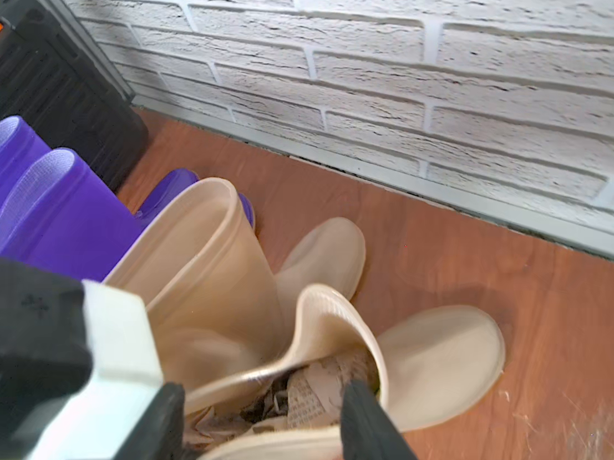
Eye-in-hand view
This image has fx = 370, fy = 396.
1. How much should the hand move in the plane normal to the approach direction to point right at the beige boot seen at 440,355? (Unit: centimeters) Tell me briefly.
It's 16.3 cm to the right and 19.6 cm down.
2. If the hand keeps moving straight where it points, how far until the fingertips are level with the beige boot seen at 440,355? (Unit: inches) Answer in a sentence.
The along-axis distance from the fingertips to the beige boot seen at 440,355 works out to 7.4 in.
